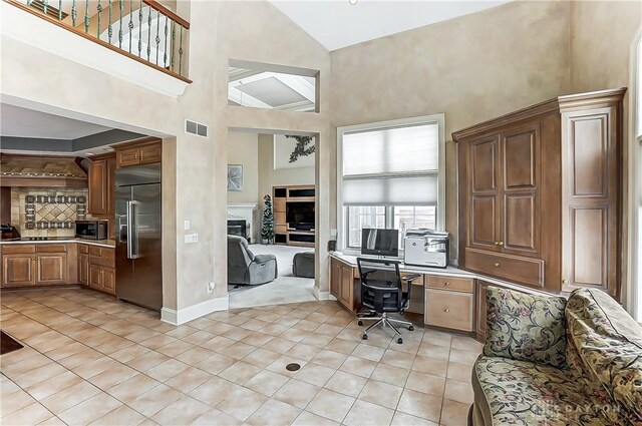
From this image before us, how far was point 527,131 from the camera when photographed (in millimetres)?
2924

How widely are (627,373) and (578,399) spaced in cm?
43

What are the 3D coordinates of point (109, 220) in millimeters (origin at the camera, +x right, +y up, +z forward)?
(-3966, -132, 5543)

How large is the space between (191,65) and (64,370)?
3.68m

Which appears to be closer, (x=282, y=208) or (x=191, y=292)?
(x=191, y=292)

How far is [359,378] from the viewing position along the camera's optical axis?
8.62 feet

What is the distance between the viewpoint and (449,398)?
236cm

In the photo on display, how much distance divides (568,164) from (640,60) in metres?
0.85

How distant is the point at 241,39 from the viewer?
437cm

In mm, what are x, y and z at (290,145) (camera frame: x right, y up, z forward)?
(-1200, 2637, 11578)

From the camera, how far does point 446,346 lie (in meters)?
3.26

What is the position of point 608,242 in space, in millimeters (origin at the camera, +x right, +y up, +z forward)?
(2408, -244, 2473)

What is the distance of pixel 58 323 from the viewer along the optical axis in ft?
12.6

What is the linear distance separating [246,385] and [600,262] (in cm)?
319

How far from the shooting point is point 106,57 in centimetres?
286

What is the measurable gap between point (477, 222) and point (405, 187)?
3.90 ft

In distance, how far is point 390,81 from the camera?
450 centimetres

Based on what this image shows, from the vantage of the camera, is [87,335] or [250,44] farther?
[250,44]

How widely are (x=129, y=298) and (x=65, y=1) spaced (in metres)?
4.21

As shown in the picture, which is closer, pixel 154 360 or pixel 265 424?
pixel 265 424

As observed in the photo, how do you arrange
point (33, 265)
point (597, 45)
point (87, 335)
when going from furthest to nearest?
point (33, 265) → point (87, 335) → point (597, 45)

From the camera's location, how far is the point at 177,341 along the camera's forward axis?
3.35 metres

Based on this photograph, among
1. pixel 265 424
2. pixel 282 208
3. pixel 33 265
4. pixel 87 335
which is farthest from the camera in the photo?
pixel 282 208
